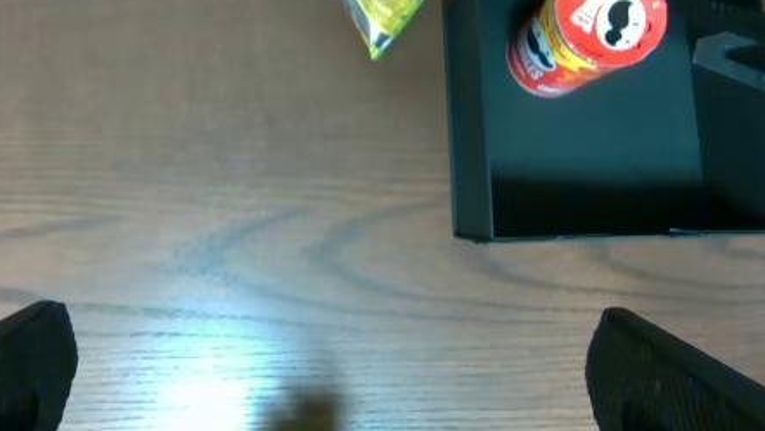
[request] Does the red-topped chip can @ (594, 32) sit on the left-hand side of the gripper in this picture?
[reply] No
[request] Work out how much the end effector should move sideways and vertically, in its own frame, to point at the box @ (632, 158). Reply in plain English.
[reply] To line the gripper up with the box @ (632, 158) in its own frame, it should move 0.236 m right and 0.134 m down.
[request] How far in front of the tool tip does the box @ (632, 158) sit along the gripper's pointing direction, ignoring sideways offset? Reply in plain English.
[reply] For the fingertips to be even with the box @ (632, 158), the arm must advance 0.312 m.
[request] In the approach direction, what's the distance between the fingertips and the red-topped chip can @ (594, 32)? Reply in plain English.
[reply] Moving straight along its axis, the tool tip reaches the level of the red-topped chip can @ (594, 32) after 0.267 m.
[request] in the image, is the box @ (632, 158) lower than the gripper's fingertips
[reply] No.
